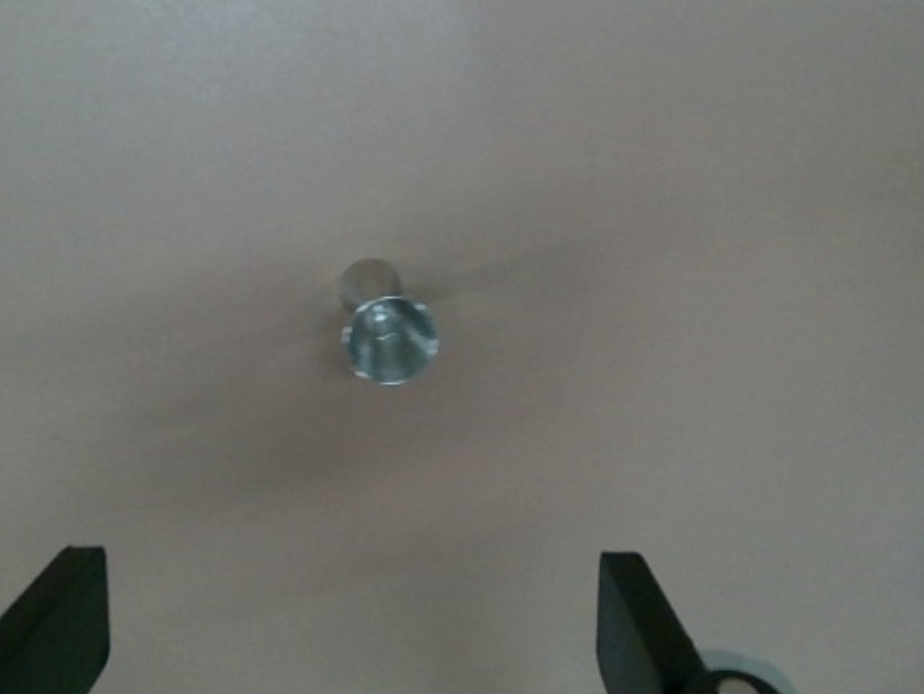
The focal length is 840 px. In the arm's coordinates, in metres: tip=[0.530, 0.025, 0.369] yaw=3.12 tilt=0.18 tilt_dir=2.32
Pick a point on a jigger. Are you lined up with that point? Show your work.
Jigger: at (390, 338)
Spot straight below the gripper: (319, 223)
Offset right in the picture ~ 0.033 m
Offset up in the picture ~ -0.043 m
Picture right, in the arm's axes = (cos(yaw), sin(yaw)) = (cos(3.12), sin(3.12)) = (-1.000, 0.022)
Picture up, in the arm's axes = (-sin(yaw), cos(yaw)) = (-0.022, -1.000)
Move = offset right * picture right + offset up * picture up = 0.033 * (-1.000, 0.022) + (-0.043) * (-0.022, -1.000) = (-0.032, 0.044) m
New position = tip + move = (0.530, 0.025) + (-0.032, 0.044) = (0.498, 0.069) m
Distance to move = sqrt((-0.032)**2 + 0.044**2) = 0.054 m
Lined up (within 0.02 m)? 0.054 >= 0.02, so no
